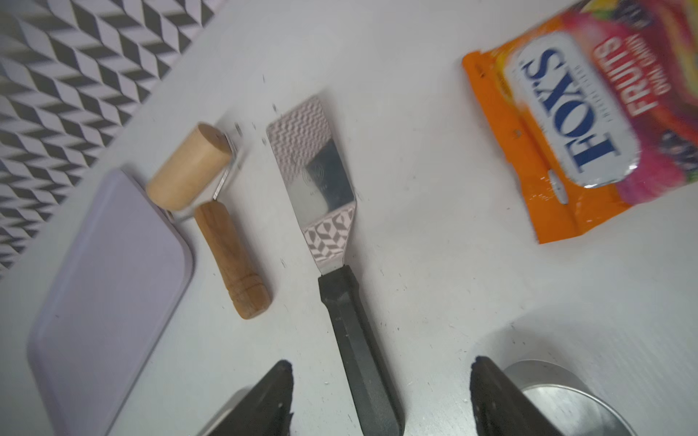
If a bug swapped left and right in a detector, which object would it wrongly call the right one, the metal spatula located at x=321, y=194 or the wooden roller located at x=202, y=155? The wooden roller
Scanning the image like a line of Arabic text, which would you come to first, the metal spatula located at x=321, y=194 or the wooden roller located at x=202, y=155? The metal spatula
